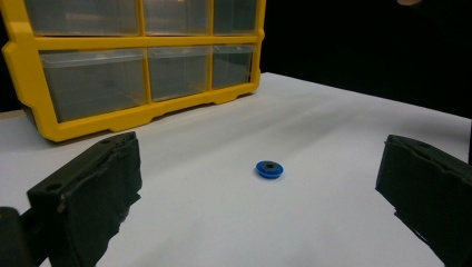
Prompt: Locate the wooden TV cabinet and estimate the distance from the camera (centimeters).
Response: This photo doesn't show any wooden TV cabinet.

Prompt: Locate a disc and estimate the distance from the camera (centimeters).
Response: (269, 168), 26.0 centimetres

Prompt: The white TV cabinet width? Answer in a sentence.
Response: I can't see the white TV cabinet here.

